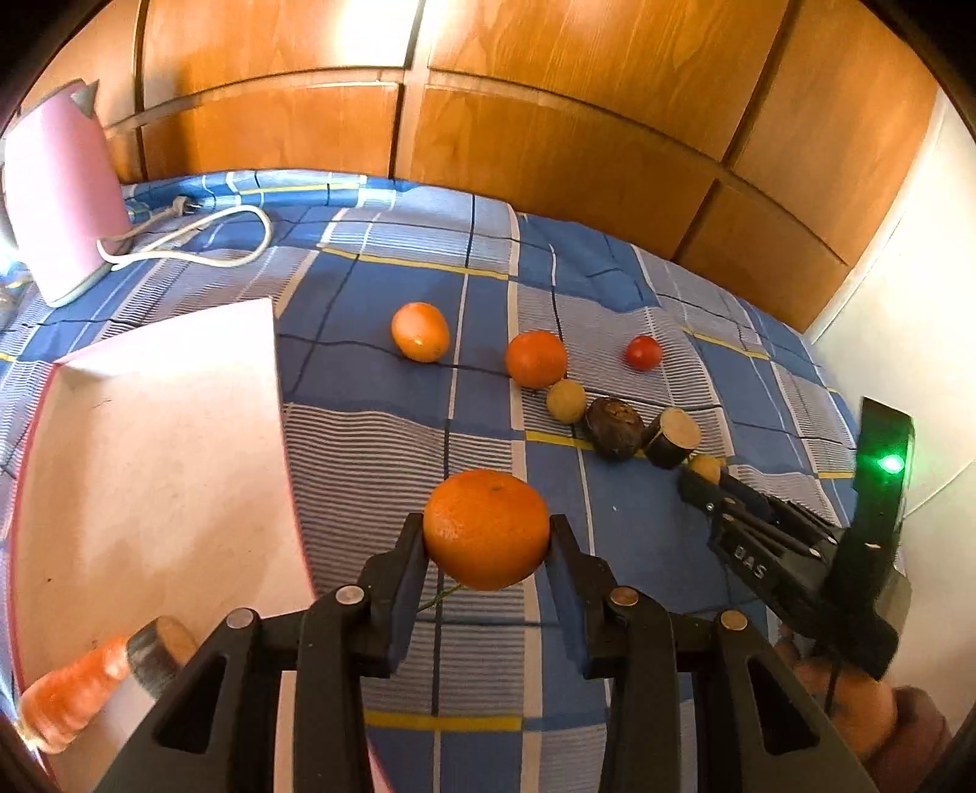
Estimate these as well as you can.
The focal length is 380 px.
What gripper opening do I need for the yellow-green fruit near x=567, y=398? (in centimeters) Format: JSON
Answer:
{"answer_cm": 2.4}
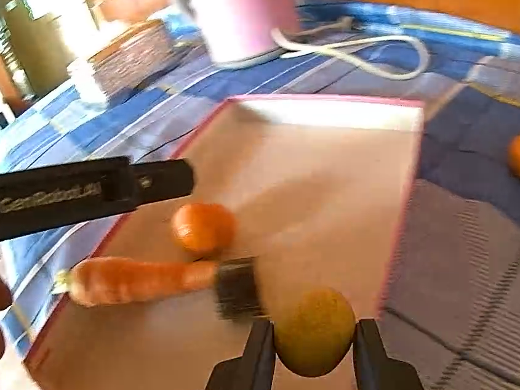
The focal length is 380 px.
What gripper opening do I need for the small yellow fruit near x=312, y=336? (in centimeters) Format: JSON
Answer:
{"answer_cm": 2.7}
